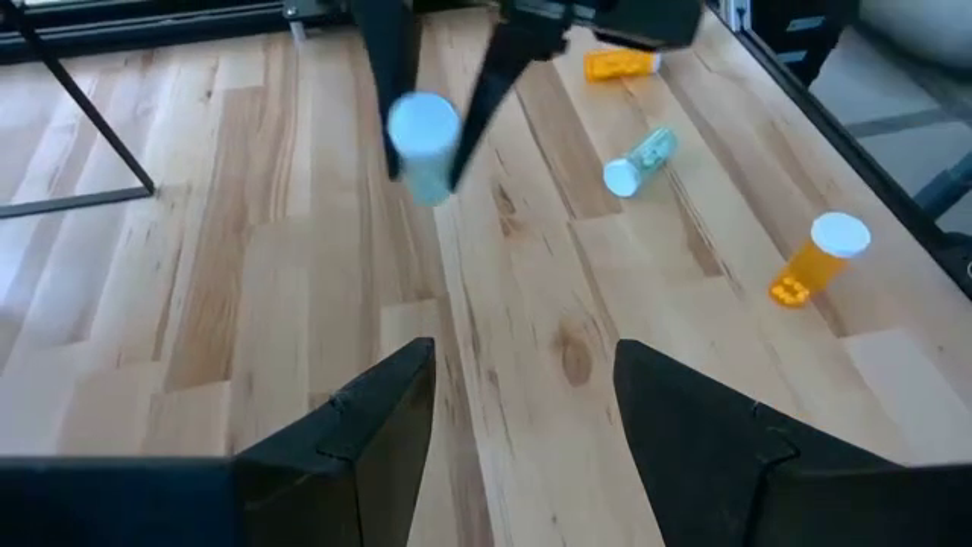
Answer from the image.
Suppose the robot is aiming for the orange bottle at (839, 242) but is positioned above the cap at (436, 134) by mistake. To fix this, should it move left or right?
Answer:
right
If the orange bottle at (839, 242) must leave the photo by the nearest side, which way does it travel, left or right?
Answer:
right
